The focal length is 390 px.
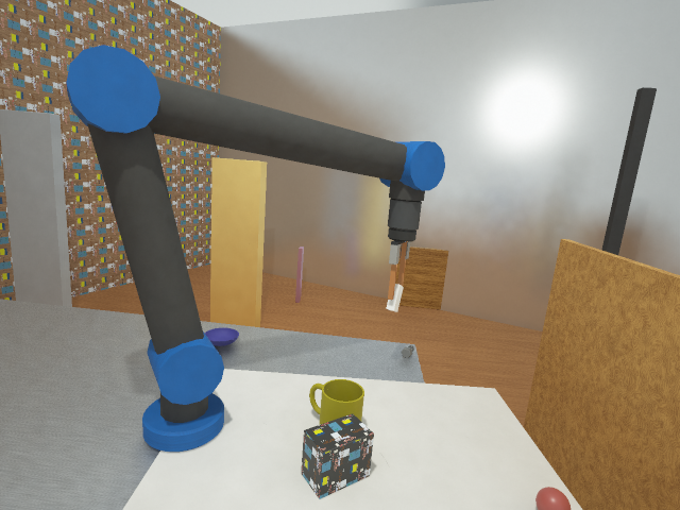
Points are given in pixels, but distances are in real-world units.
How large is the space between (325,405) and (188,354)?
0.235 meters

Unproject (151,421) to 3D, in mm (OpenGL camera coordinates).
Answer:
(-301, -265, -621)

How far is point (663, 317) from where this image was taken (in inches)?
25.13

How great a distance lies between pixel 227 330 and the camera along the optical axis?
1.030 meters

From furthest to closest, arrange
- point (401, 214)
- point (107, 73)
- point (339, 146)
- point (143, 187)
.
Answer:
point (401, 214) → point (339, 146) → point (143, 187) → point (107, 73)

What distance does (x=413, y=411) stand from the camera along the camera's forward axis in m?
0.764

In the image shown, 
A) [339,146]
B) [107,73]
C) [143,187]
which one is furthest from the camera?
[339,146]

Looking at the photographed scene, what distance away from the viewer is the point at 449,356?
2.577 meters

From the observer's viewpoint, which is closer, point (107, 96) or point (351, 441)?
point (107, 96)

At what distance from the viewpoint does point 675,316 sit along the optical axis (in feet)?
2.017

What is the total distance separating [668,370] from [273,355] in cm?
76.3

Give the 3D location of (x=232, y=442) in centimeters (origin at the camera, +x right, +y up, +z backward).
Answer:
(-17.7, -30.8, -63.9)

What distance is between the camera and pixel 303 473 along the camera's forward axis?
22.73 inches

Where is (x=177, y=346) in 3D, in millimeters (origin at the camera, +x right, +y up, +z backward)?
(-245, -139, -590)

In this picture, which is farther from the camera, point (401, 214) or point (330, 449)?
point (401, 214)

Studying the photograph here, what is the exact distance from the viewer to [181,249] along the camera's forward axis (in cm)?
58.6

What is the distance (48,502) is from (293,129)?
0.615m

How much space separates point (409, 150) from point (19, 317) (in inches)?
43.44

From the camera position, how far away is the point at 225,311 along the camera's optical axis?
2.630 meters

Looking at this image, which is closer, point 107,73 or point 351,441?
point 107,73

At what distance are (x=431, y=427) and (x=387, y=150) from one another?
0.523m

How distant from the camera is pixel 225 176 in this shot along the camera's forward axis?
8.035ft

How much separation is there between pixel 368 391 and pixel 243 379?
10.44 inches
